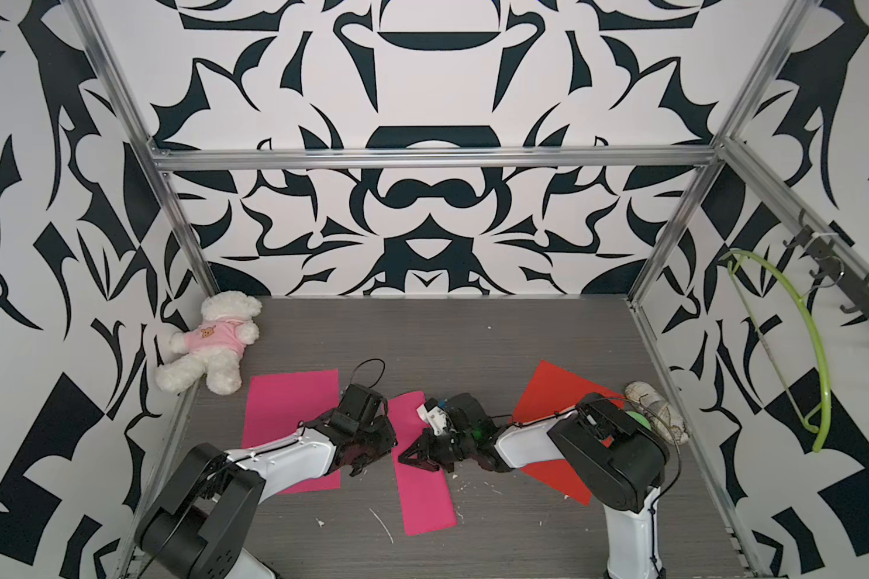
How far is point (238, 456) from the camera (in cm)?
51.4
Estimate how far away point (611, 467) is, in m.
0.530
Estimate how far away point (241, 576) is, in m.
0.564
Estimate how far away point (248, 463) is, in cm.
51.0
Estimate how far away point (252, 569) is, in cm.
58.1
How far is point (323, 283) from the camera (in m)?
1.232
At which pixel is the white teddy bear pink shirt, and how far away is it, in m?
(214, 351), 1.015 m
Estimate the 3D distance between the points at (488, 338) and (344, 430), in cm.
55.5
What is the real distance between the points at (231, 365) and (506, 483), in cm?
64.5
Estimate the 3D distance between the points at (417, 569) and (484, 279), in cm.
75.3
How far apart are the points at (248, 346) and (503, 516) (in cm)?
68.6
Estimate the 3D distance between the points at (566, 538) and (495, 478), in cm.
16.9
